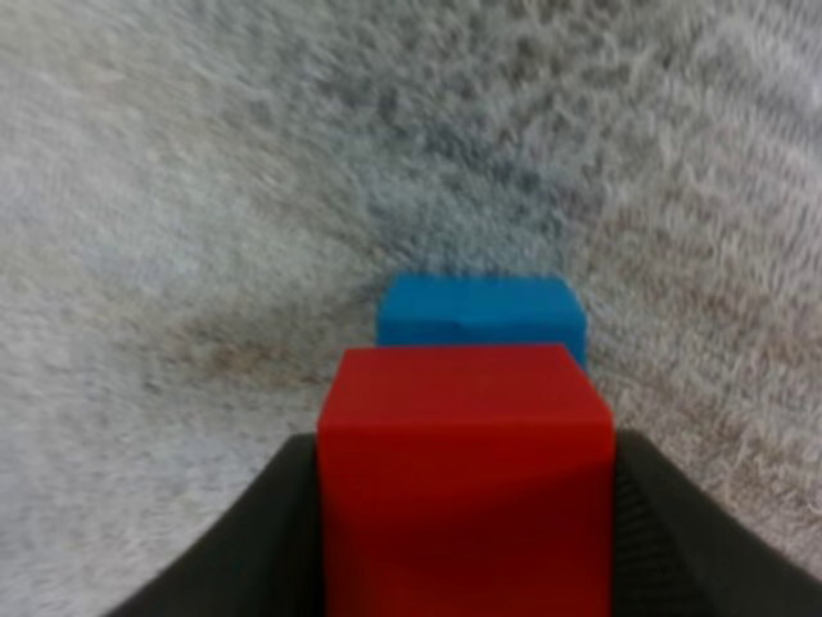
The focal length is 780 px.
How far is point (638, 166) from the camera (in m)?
0.177
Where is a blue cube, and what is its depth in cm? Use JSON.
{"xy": [482, 312], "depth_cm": 15.4}
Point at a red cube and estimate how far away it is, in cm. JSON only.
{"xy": [465, 477], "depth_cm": 11.1}
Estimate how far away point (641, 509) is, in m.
0.101
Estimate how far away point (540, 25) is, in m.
0.171
